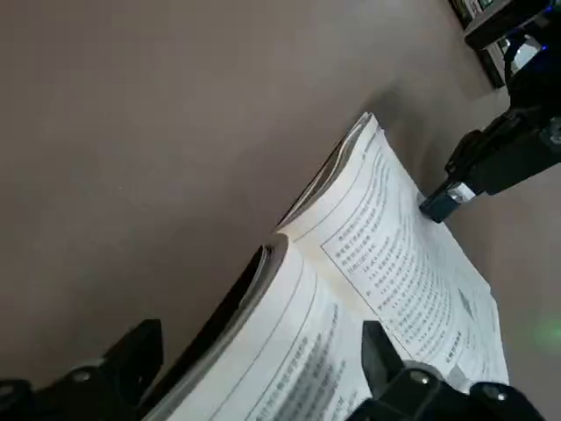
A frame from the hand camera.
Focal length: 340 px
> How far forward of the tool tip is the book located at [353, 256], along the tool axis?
About 5.9 cm
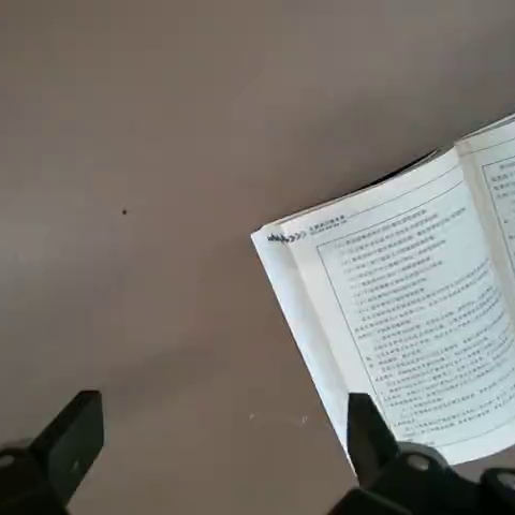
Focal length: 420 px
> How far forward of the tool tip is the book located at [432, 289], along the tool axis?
About 14.4 cm
